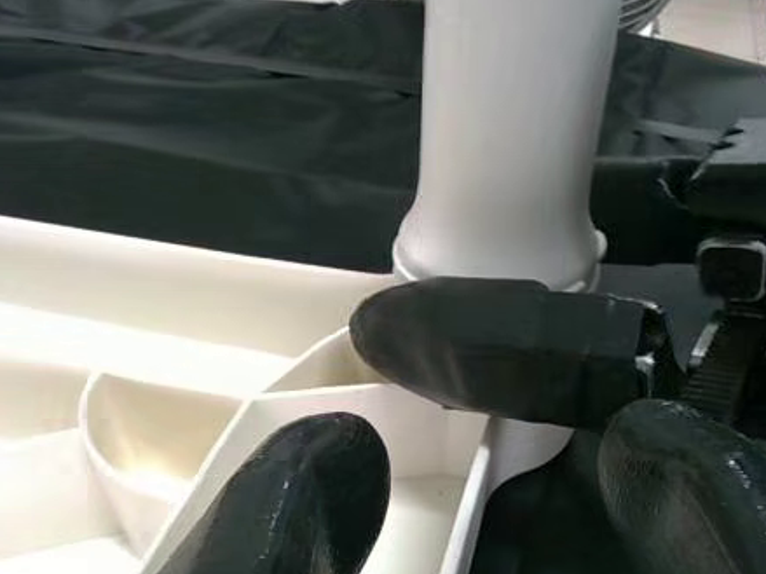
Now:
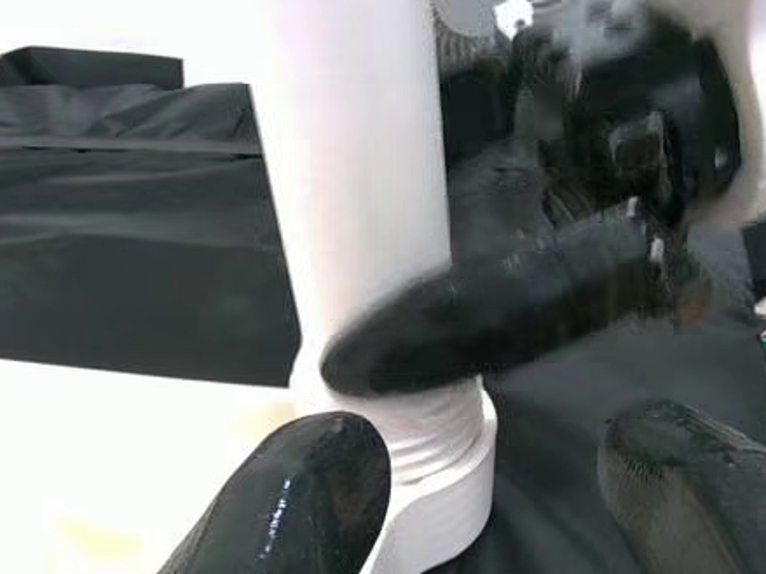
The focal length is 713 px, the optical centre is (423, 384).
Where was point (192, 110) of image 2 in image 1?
[223, 22]
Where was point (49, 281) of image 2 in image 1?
[59, 185]
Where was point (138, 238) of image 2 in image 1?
[161, 149]
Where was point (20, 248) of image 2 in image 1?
[26, 146]
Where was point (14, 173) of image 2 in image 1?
[23, 65]
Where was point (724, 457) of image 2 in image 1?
on the gripper
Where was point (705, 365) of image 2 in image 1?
out of view
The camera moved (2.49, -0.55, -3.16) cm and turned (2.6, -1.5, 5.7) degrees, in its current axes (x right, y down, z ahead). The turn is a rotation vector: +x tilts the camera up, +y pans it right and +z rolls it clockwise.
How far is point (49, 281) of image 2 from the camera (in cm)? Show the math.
Match in image 1: (59, 185)
Lens distortion: small
Without the rotation = (59, 185) rotated by (-2.6, 1.5, -5.7) degrees = (70, 257)
Parallax in y = 257 − 281 = -24 px
Pixels from centre = 257 − 384 = -127 px
Depth = (focal length × move down − pixels from centre × move ahead) / parallax = (713 × (-0.55) − (-127) × (-3.16)) / (-24) = (-392.15 − 401.32) / (-24) = -793.47 / (-24) = 33.1 cm
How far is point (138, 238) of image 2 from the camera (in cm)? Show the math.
Match in image 1: (161, 149)
Lens distortion: small
Without the rotation = (161, 149) rotated by (-2.6, 1.5, -5.7) degrees = (165, 212)
Parallax in x = 165 − 138 = 27 px
Pixels from centre = 165 − 423 = -258 px
Depth = (focal length × move right − pixels from centre × move ahead) / parallax = (713 × 2.49 − (-258) × (-3.16)) / 27 = (1775.37 − 815.28) / 27 = 960.09 / 27 = 35.6 cm
